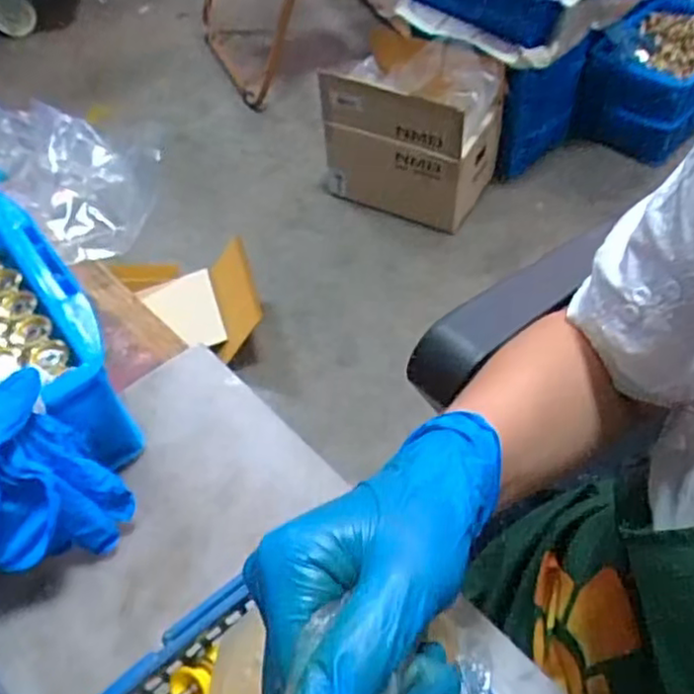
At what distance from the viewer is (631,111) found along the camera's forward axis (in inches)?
55.47

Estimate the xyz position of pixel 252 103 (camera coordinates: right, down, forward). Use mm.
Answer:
(-235, -607, 1700)

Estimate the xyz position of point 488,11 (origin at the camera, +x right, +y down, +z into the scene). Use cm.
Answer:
(25.6, -60.5, 123.0)

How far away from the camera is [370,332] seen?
129.2cm

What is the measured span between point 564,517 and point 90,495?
319 millimetres

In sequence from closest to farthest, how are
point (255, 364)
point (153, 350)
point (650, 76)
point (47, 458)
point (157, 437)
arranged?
point (47, 458), point (157, 437), point (153, 350), point (255, 364), point (650, 76)

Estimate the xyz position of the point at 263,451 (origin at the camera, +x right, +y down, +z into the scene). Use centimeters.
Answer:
(-6.2, 7.8, 50.9)

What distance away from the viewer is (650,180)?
1421 millimetres

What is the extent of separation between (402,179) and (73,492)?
3.617 feet

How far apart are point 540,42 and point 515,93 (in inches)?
3.80

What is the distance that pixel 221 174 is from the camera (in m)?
1.50

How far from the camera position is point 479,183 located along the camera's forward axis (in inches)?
54.60

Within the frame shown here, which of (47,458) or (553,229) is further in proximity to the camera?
(553,229)

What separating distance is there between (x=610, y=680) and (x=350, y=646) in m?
0.27

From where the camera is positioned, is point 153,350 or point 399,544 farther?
point 153,350

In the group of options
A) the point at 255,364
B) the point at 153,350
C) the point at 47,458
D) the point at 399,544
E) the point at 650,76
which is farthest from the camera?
the point at 650,76

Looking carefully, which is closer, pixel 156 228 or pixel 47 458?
pixel 47 458

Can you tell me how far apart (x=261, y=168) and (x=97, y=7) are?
924 millimetres

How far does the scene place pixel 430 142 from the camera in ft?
4.23

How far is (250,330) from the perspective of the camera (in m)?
1.28

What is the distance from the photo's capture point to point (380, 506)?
0.781ft

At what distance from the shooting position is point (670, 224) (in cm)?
31.0

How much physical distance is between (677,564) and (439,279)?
1.07 m
